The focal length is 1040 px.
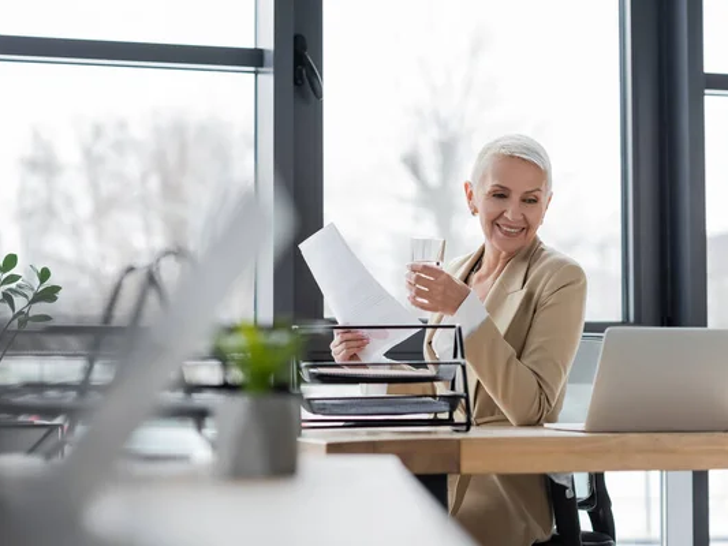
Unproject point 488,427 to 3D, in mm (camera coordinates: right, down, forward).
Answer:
(246, 307, 2051)

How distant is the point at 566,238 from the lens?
319 cm

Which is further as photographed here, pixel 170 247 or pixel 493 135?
pixel 493 135

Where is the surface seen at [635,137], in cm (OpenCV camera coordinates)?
(85, -42, 322)

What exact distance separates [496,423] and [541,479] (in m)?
0.21

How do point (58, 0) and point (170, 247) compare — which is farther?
point (58, 0)

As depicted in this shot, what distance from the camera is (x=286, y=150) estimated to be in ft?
9.25

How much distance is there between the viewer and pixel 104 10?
2.85m

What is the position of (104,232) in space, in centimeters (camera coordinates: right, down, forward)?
(-10, -2, 40)

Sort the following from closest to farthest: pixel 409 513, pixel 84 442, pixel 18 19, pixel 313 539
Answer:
pixel 84 442 → pixel 313 539 → pixel 409 513 → pixel 18 19

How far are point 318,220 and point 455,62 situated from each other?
0.66 m

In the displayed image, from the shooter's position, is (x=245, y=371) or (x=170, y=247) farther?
(x=245, y=371)

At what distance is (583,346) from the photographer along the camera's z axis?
10.2 ft

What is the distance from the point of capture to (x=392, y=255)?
306cm

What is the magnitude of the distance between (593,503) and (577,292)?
0.49 m

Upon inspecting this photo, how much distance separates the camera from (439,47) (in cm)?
314

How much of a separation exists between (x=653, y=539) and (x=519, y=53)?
5.09 feet

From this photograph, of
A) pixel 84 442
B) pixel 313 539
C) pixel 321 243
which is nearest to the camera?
pixel 84 442

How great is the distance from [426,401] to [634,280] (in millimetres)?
1577

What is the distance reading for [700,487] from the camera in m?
3.10

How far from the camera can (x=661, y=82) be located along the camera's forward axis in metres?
3.25

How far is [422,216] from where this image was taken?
3.09m

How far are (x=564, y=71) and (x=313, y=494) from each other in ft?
8.87
